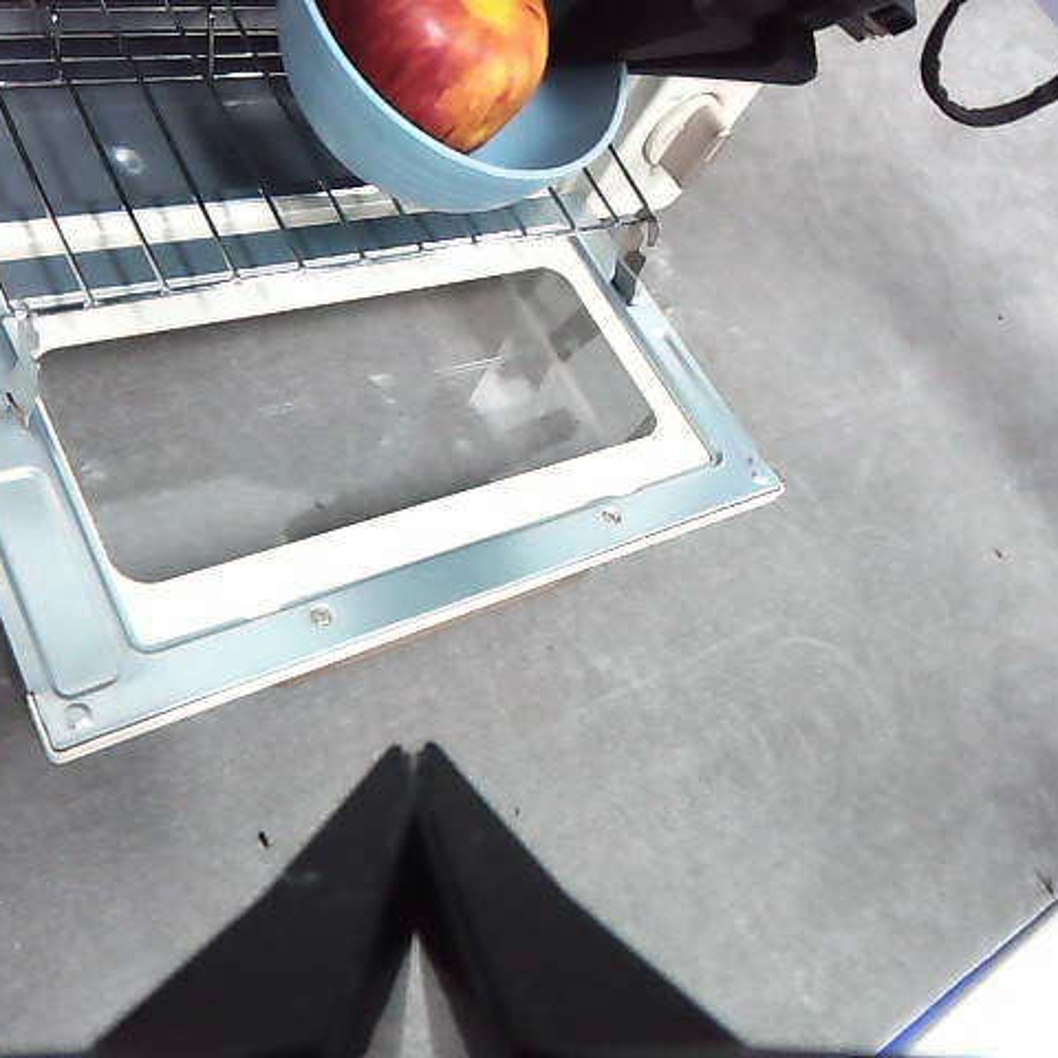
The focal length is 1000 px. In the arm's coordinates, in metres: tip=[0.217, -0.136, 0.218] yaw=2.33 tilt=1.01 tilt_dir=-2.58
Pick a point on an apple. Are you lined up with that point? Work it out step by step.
Apple: pixel (455, 65)
Going straight down, the gripper lands at: (202, 1039)
Error right in the picture ≈ 0.025 m
Error up in the picture ≈ 0.240 m
Picture right, in the arm's axes = (cos(yaw), sin(yaw)) = (cos(2.33), sin(2.33)) = (-0.688, 0.725)
Picture up, in the arm's axes = (-sin(yaw), cos(yaw)) = (-0.725, -0.688)
Move = error right * picture right + error up * picture up = 0.025 * (-0.688, 0.725) + 0.240 * (-0.725, -0.688) = (-0.191, -0.147) m
Goal = tip + move = (0.217, -0.136) + (-0.191, -0.147) = (0.026, -0.283) m
Length of the move = sqrt((-0.191)^2 + (-0.147)^2) = 0.241 m
Lined up (within 0.02 m)? 0.241 >= 0.02, so no
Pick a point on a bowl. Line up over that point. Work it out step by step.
Bowl: pixel (567, 122)
Going straight down, the gripper lands at: (202, 1039)
Error right in the picture ≈ 0.074 m
Error up in the picture ≈ 0.267 m
Picture right, in the arm's axes = (cos(yaw), sin(yaw)) = (cos(2.33), sin(2.33)) = (-0.688, 0.725)
Picture up, in the arm's axes = (-sin(yaw), cos(yaw)) = (-0.725, -0.688)
Move = error right * picture right + error up * picture up = 0.074 * (-0.688, 0.725) + 0.267 * (-0.725, -0.688) = (-0.244, -0.130) m
Goal = tip + move = (0.217, -0.136) + (-0.244, -0.130) = (-0.027, -0.266) m
Length of the move = sqrt((-0.244)^2 + (-0.130)^2) = 0.276 m
Lined up before moving (within 0.02 m)? 0.276 >= 0.02, so no
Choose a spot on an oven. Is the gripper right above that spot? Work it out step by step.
Oven: pixel (270, 417)
Going straight down, the gripper lands at: (202, 1039)
Error right in the picture ≈ -0.002 m
Error up in the picture ≈ 0.216 m
Picture right, in the arm's axes = (cos(yaw), sin(yaw)) = (cos(2.33), sin(2.33)) = (-0.688, 0.725)
Picture up, in the arm's axes = (-sin(yaw), cos(yaw)) = (-0.725, -0.688)
Move = error right * picture right + error up * picture up = -0.002 * (-0.688, 0.725) + 0.216 * (-0.725, -0.688) = (-0.155, -0.150) m
Goal = tip + move = (0.217, -0.136) + (-0.155, -0.150) = (0.062, -0.286) m
Length of the move = sqrt((-0.155)^2 + (-0.150)^2) = 0.216 m
Lined up (within 0.02 m)? 0.216 >= 0.02, so no
